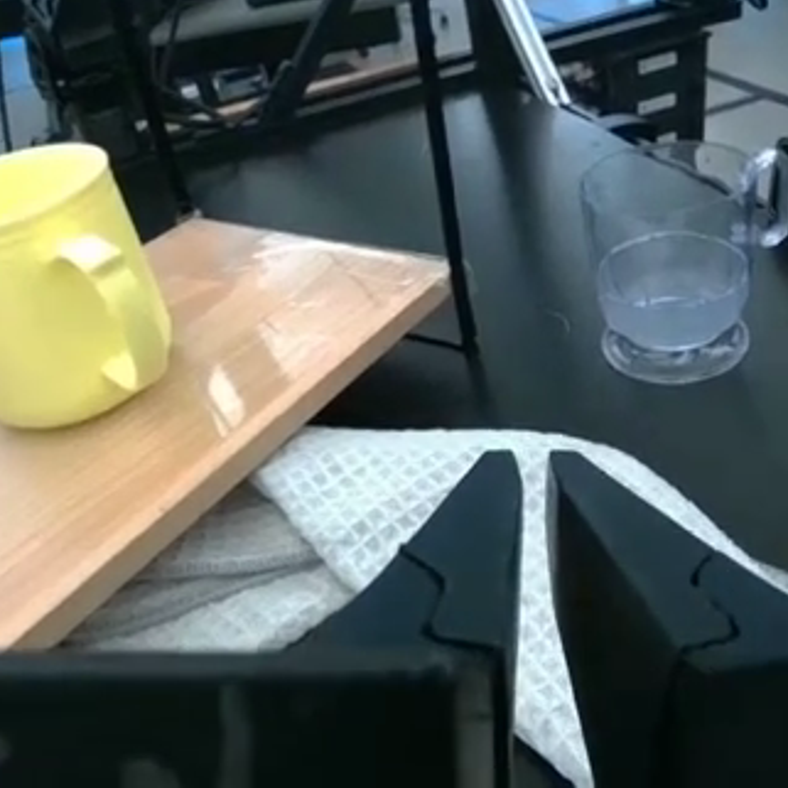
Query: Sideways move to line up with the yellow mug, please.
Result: left: 16.3 cm
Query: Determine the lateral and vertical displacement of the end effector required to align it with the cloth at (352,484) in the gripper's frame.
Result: left: 5.0 cm, then down: 8.9 cm
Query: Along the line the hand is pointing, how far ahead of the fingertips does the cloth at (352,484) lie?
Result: 16.0 cm
